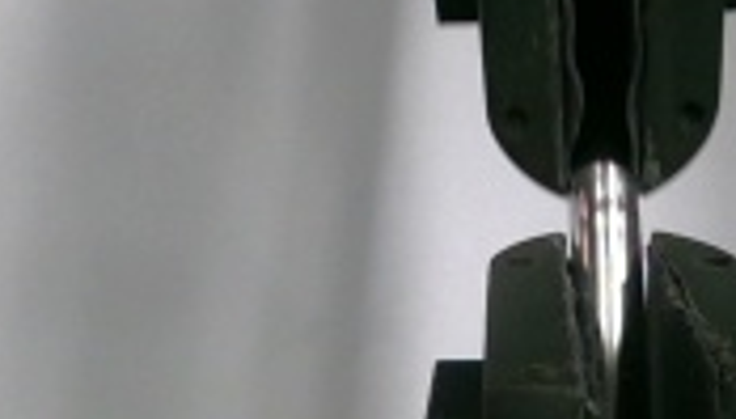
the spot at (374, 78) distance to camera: 23.1cm.
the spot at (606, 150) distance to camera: 9.6cm.
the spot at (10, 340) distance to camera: 22.6cm.
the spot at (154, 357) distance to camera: 22.1cm.
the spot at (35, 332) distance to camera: 22.6cm.
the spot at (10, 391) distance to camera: 22.3cm.
